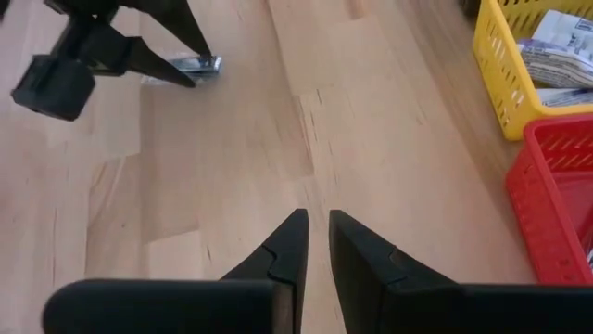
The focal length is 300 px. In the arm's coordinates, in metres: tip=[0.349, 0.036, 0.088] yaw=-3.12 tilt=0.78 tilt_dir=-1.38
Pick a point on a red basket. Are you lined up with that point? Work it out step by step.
Red basket: at (559, 255)
Spot straight below the gripper: (336, 255)
Offset right in the image ≈ 0.109 m
Offset up in the image ≈ -0.007 m
Image right, in the arm's axes = (cos(yaw), sin(yaw)) = (cos(-3.12), sin(-3.12)) = (-1.000, -0.022)
Image up, in the arm's axes = (-sin(yaw), cos(yaw)) = (0.022, -1.000)
Move = offset right × image right + offset up × image up = 0.109 × (-1.000, -0.022) + (-0.007) × (0.022, -1.000) = (-0.109, 0.005) m
Goal = tip + move = (0.349, 0.036) + (-0.109, 0.005) = (0.240, 0.041) m
Distance to move = √((-0.109)² + 0.005²) = 0.109 m
Lined up (within 0.02 m)? 0.109 ≥ 0.02, so no
